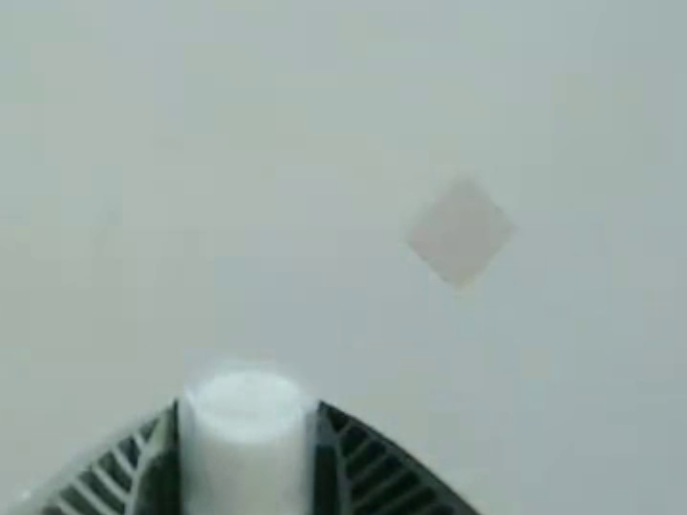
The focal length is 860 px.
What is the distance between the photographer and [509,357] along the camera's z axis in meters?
0.556

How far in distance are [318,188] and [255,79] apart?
72mm

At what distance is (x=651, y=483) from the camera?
604 millimetres

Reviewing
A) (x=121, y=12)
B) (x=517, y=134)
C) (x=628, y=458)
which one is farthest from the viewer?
(x=628, y=458)

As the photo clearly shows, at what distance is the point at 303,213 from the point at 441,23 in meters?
0.134

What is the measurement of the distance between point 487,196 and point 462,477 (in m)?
0.187

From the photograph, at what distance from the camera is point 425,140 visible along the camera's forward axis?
51.6cm

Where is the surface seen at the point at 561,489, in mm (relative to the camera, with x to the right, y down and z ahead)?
(147, 156, 584)

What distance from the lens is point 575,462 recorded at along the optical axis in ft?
1.914

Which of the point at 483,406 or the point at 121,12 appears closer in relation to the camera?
the point at 121,12

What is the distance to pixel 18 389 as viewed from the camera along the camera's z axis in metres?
0.487

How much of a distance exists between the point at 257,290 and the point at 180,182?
77 mm

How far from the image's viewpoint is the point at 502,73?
0.518m

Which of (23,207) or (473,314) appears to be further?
(473,314)

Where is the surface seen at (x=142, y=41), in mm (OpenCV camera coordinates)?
(-108, -116, 465)

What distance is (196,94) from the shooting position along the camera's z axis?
0.478 metres

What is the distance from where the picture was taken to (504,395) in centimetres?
56.1

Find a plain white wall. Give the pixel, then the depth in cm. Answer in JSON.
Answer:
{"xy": [555, 20], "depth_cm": 51.9}
